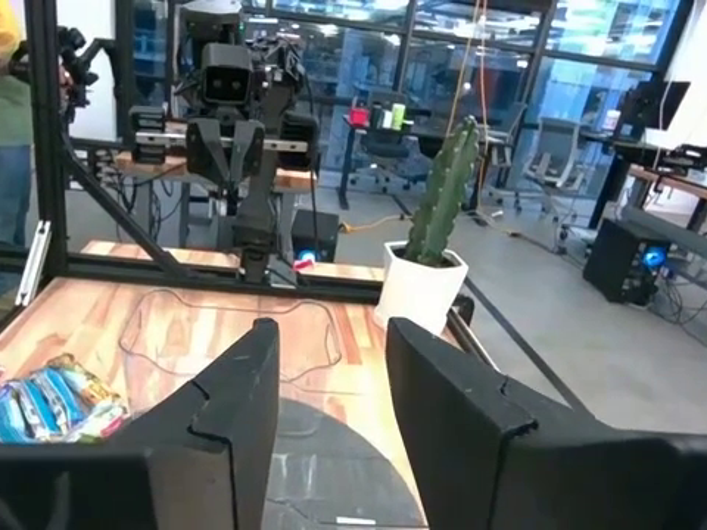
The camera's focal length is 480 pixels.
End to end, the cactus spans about 24 centimeters.
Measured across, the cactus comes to 6 centimeters.
